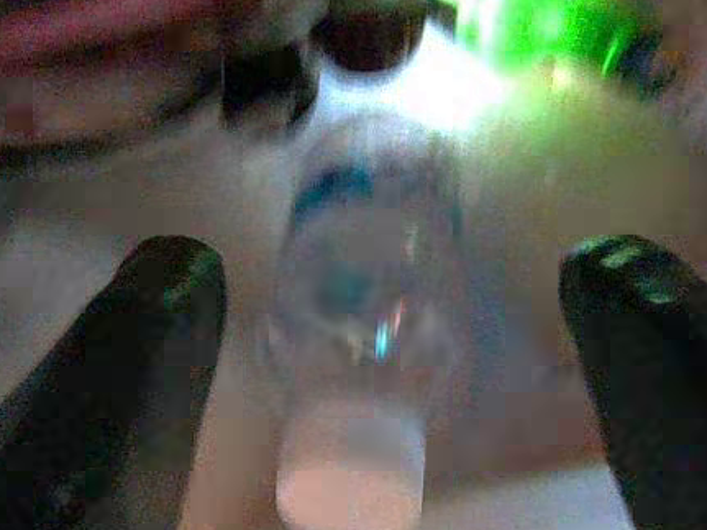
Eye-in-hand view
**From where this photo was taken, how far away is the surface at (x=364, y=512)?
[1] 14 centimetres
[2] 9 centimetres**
1

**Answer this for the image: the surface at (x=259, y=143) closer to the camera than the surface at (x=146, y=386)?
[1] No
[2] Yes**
1

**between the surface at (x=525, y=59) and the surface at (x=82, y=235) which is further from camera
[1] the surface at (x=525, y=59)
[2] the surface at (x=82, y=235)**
1

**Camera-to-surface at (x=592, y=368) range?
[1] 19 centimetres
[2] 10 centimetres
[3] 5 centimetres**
2

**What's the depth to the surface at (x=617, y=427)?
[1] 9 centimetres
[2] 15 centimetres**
1

